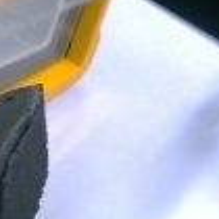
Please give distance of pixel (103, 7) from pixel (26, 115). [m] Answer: 0.245 m
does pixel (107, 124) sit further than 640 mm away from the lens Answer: no
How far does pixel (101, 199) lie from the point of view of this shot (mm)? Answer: 296 mm
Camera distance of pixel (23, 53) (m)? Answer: 0.270 m
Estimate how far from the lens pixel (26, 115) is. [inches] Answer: 3.5 in
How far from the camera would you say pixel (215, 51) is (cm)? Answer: 49.8 cm
